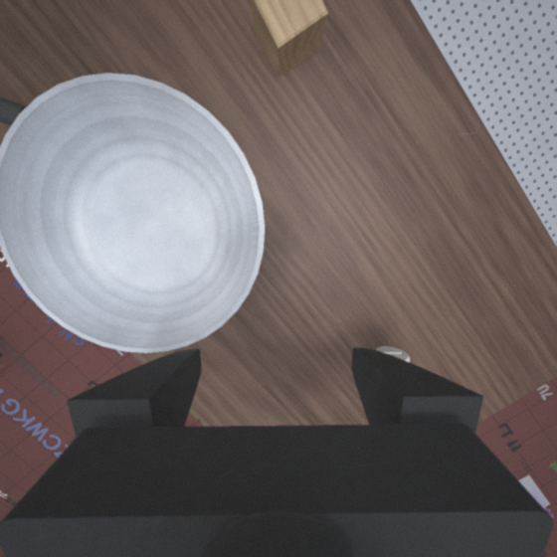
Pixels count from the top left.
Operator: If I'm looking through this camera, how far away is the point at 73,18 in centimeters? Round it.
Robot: 15 centimeters.
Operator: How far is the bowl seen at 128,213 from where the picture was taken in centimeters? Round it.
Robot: 17 centimeters.
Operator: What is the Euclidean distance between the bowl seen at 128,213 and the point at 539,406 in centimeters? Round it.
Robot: 34 centimeters.
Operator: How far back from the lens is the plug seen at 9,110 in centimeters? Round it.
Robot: 15 centimeters.
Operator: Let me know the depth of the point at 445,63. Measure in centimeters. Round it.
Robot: 15 centimeters.
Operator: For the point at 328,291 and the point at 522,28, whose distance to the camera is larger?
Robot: The point at 522,28.
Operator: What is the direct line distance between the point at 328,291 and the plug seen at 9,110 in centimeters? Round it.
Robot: 22 centimeters.
